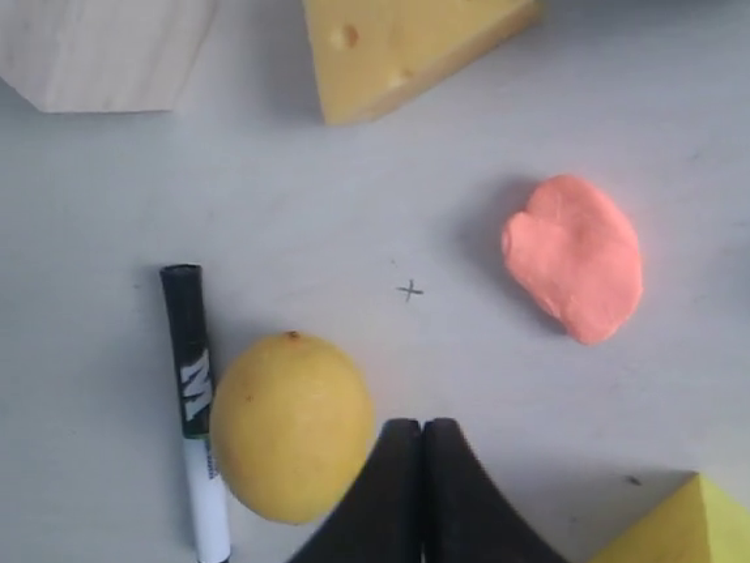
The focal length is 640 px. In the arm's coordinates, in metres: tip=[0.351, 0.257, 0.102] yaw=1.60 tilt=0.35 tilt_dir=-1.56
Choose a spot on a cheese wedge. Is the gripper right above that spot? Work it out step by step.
Cheese wedge: pixel (382, 51)
Spot straight below the gripper: (527, 288)
Offset right in the picture: about -0.049 m
Offset up in the picture: about 0.072 m
Picture right, in the arm's axes = (cos(yaw), sin(yaw)) = (cos(1.60), sin(1.60)) = (-0.029, 1.000)
Picture up, in the arm's axes = (-sin(yaw), cos(yaw)) = (-1.000, -0.029)
Move = offset right * picture right + offset up * picture up = -0.049 * (-0.029, 1.000) + 0.072 * (-1.000, -0.029) = (-0.071, -0.051) m
New position = tip + move = (0.351, 0.257) + (-0.071, -0.051) = (0.280, 0.206) m
Length of the move = sqrt((-0.071)^2 + (-0.051)^2) = 0.087 m
Lined up (within 0.02 m)? 0.087 >= 0.02, so no
